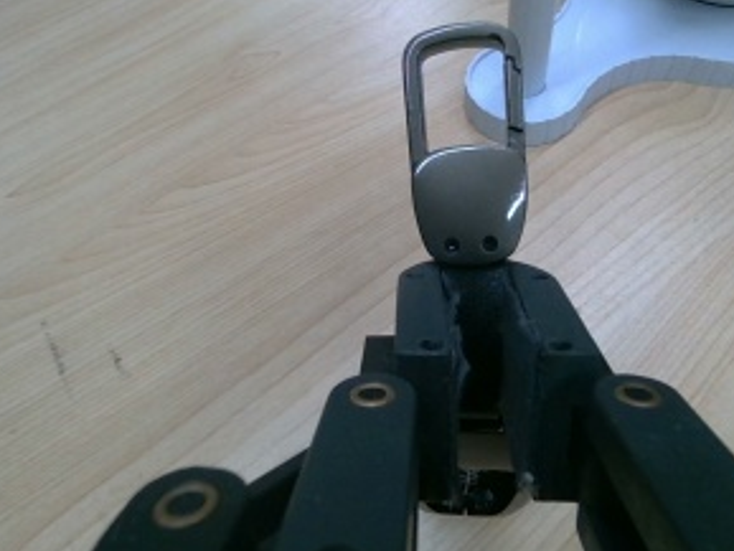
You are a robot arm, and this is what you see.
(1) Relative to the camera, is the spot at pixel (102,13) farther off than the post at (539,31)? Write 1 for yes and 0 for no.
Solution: 1
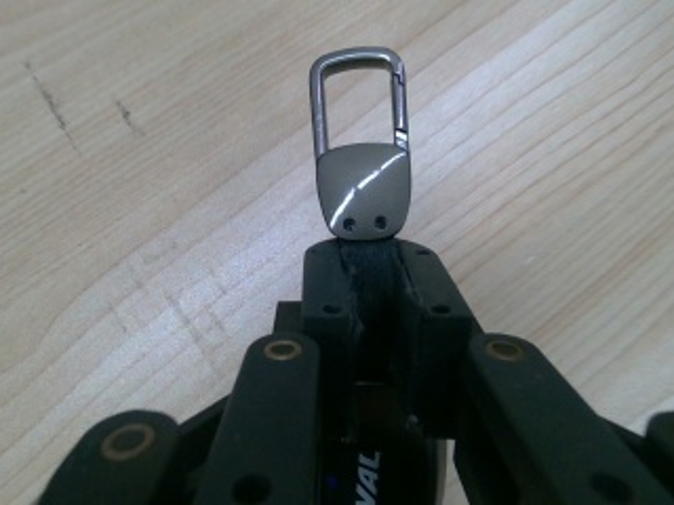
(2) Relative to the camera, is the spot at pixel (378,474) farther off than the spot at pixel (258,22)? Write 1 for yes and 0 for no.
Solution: 0
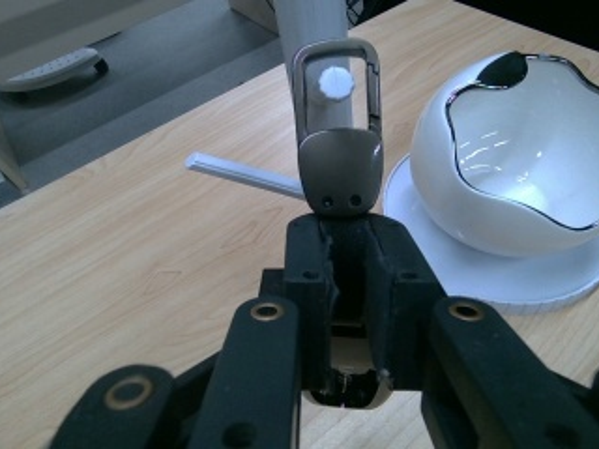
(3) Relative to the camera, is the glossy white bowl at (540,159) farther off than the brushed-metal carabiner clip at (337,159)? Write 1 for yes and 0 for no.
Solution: 1
